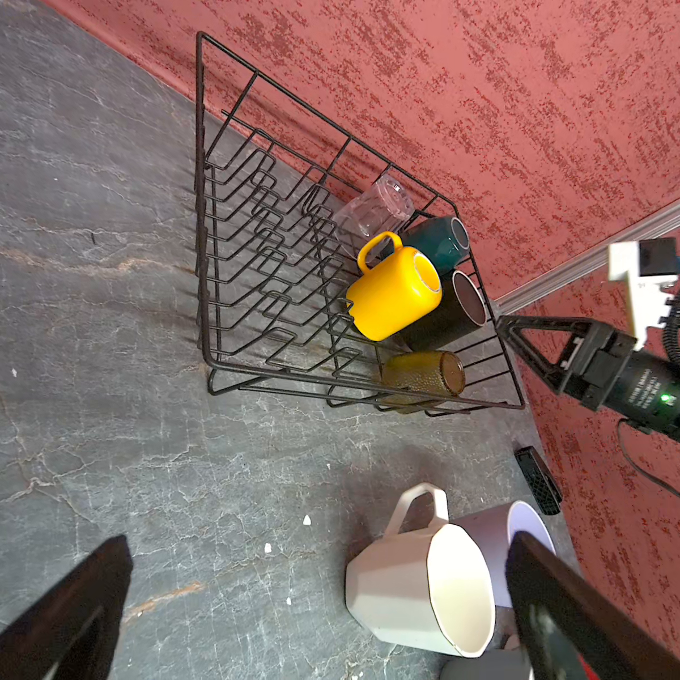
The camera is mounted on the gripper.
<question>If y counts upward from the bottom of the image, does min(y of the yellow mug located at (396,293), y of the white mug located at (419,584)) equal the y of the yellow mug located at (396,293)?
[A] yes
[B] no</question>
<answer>[B] no</answer>
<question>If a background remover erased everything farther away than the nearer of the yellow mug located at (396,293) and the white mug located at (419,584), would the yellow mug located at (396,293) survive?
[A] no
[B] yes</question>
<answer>[A] no</answer>
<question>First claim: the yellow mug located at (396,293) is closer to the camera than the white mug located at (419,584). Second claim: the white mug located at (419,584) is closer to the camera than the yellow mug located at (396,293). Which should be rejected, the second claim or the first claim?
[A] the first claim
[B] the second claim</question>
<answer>[A] the first claim</answer>
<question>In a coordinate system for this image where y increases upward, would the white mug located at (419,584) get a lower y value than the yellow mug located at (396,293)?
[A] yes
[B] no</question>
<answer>[A] yes</answer>
